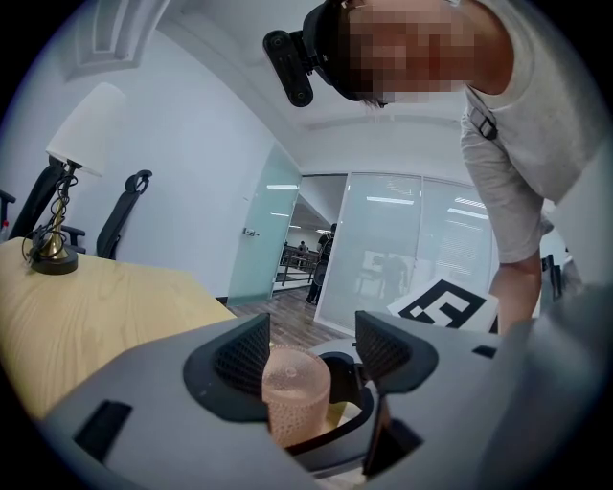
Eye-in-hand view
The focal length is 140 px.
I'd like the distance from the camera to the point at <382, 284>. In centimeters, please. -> Approximately 167.8 centimeters.
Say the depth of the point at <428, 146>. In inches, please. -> 63.3 inches, roughly.
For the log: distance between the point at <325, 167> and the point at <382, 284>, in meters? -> Somewhere around 2.065 meters.
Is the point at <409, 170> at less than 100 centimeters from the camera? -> no
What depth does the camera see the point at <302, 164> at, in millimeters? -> Roughly 2538 millimeters from the viewpoint.
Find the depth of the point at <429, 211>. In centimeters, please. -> The camera is 154.5 centimeters from the point at <429, 211>.
